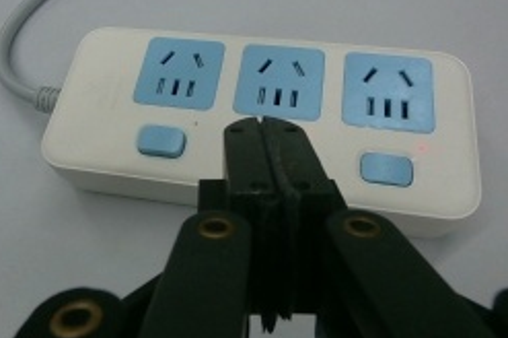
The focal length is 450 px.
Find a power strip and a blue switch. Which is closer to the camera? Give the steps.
Power strip: at (161, 87), depth ~ 18.7 cm
Blue switch: at (385, 170), depth ~ 16.0 cm
Compare the depths: 16.0 < 18.7
Closer to the camera: blue switch
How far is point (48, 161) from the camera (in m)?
0.176
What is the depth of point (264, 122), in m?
0.129
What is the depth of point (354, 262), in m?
0.064
